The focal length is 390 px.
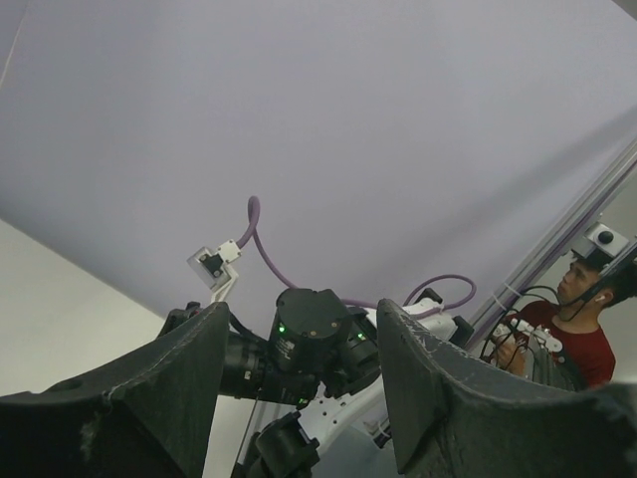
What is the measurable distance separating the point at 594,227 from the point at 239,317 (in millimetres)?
697

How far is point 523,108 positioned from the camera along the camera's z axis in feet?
2.144

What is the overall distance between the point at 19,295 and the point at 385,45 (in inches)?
29.33

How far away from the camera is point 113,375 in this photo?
0.078 meters

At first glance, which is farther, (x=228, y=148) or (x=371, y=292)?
(x=371, y=292)

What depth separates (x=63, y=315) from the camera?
0.660 meters

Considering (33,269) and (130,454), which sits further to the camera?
(33,269)

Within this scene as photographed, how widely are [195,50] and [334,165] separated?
1.060ft

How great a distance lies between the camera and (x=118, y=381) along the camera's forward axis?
0.074 m

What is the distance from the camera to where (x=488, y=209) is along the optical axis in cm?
71.3

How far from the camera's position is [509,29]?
0.620m

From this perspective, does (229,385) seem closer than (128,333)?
Yes

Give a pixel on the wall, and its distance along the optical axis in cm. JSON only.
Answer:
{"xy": [299, 100], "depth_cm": 69.4}

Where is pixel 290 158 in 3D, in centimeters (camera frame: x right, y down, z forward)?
(-6.3, -15.7, 72.7)

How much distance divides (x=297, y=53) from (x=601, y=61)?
501mm

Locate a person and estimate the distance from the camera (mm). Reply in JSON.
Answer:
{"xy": [587, 329], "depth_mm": 1224}

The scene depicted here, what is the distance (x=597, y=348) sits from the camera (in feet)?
4.019

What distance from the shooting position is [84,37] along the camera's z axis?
2.293 feet

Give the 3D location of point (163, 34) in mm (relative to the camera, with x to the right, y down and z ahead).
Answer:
(-286, -372, 686)
